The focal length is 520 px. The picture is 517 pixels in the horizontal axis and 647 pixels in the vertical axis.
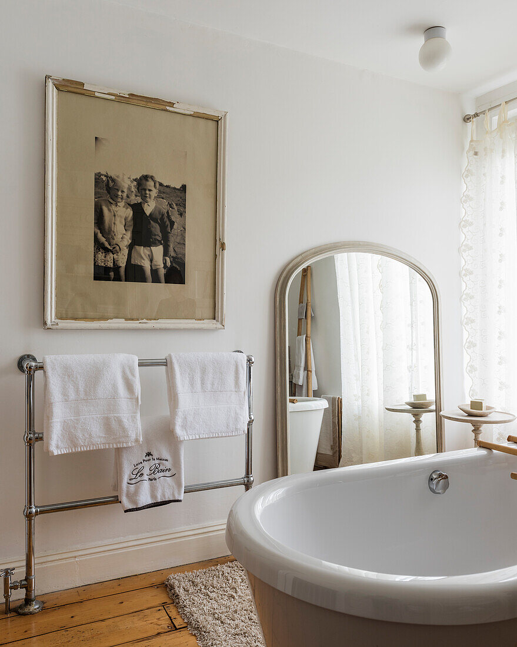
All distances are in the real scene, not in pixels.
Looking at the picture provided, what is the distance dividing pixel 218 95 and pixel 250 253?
0.70 m

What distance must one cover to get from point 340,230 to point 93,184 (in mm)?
1192

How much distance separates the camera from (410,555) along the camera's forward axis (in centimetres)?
188

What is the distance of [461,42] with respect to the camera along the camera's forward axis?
2424 millimetres

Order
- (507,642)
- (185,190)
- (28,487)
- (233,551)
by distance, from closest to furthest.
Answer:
1. (507,642)
2. (233,551)
3. (28,487)
4. (185,190)

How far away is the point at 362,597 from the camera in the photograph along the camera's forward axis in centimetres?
99

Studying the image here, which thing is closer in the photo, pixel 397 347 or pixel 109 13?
pixel 109 13

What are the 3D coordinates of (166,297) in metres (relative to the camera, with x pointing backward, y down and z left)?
(-2.17, -0.11, 0.38)

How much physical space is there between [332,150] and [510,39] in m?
0.92

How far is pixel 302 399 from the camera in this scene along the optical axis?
95.5 inches

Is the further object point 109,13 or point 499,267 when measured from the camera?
point 499,267

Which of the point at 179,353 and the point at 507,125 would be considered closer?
the point at 179,353

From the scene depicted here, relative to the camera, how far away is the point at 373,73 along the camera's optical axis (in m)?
2.71

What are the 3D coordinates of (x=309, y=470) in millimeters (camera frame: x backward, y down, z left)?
(-2443, 683, -236)

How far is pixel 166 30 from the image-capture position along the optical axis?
2191 millimetres

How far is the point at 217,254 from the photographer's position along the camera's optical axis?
2273mm

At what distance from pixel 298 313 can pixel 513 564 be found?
52.0 inches

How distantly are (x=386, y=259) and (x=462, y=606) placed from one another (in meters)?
1.99

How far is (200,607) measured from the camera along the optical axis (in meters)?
1.83

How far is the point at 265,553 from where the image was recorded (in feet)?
3.78

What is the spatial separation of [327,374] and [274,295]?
0.45 m

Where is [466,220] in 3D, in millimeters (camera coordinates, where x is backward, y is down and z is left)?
(-2963, -580, -1176)

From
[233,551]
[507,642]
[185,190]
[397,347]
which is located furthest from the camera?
[397,347]
